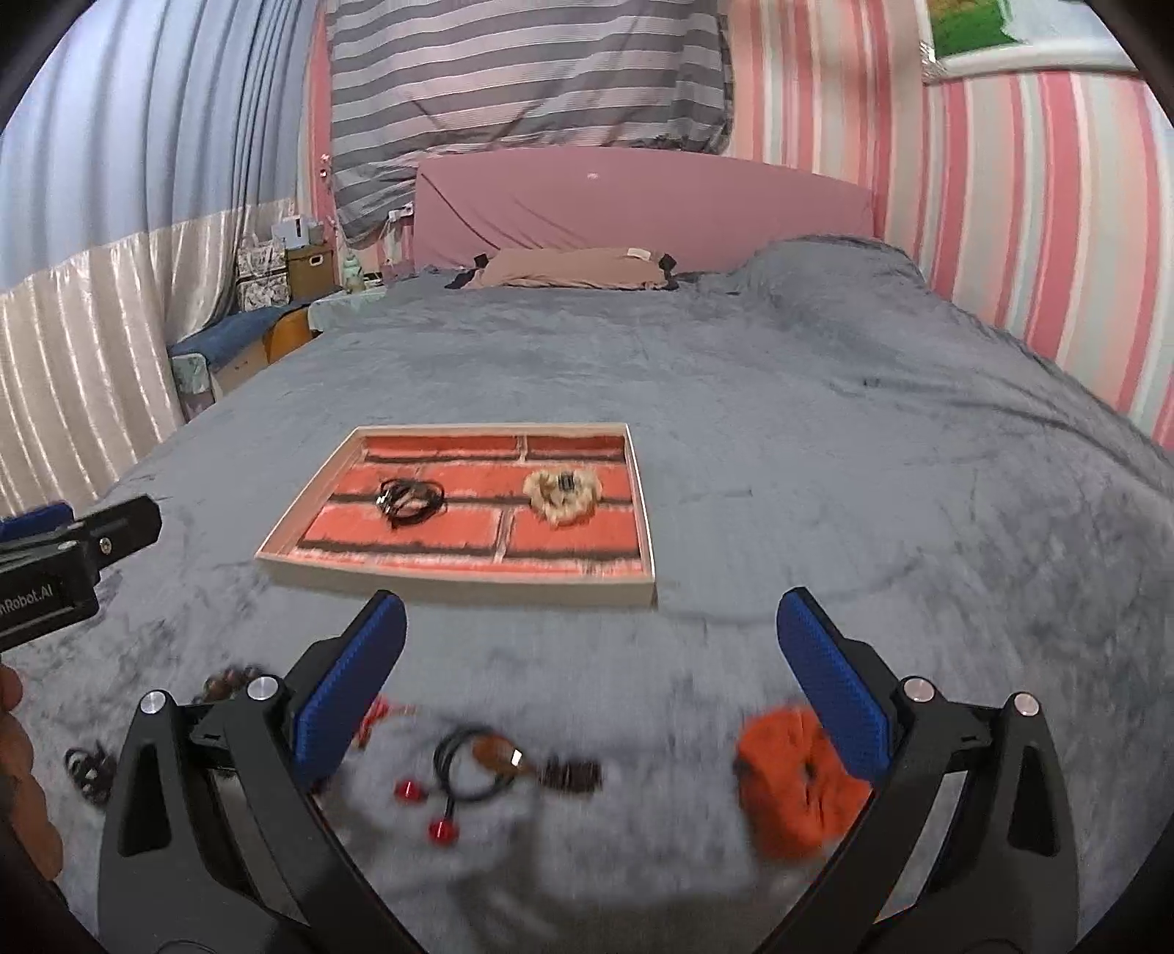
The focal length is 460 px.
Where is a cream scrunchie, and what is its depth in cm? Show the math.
Position in the image: (560, 505)
Endpoints: (529, 499), (599, 497)
Size in the image = √((599 - 529)² + (499 - 497)²) = 70 px
Actual size ≈ 6.5 cm
Distance from the camera = focal length × actual size / size in the image = 460 × 6.5 / 70 = 42.7 cm
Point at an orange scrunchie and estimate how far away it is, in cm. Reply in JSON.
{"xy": [800, 800], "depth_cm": 16.8}
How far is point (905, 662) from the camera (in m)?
0.260
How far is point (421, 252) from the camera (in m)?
1.726
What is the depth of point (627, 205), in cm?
160.2
